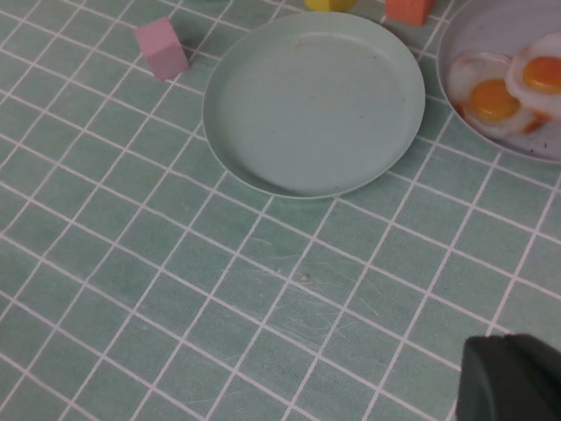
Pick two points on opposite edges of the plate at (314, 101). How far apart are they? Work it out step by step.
Physical size: about 18.8 cm
Edge pixels: (203, 105), (424, 105)
Size in the image = 424 - 203 = 221 px
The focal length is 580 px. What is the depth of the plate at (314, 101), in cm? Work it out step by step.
Depth = focal length * physical size / size in the image = 580 * 18.8 / 221 = 49.3 cm
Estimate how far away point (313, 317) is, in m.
0.433
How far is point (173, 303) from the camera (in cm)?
45.5
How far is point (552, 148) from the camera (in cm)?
45.5
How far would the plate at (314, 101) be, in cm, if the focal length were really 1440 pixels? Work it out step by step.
Depth = focal length * physical size / size in the image = 1440 * 18.8 / 221 = 122.5 cm
